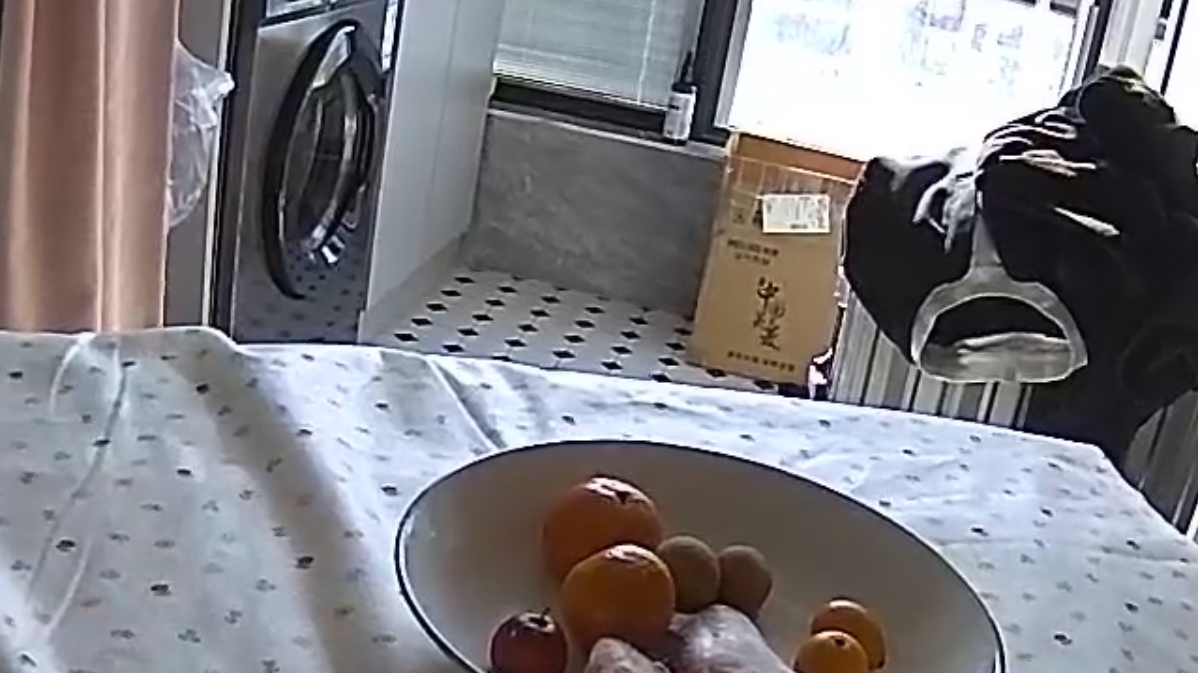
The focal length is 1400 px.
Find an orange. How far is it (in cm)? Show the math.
Location: (595, 512)
Opposite edges: (540, 541), (652, 503)
Size in the image = sqrt((652 - 540)^2 + (541 - 503)^2) = 118 px
Real size ≈ 4.1 cm
Distance from the camera = focal length * real size / size in the image = 1400 * 4.1 / 118 = 48.6 cm
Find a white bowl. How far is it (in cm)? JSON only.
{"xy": [469, 570], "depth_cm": 47.3}
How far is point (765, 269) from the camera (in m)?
2.584
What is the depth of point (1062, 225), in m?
1.271
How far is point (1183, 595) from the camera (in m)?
0.584
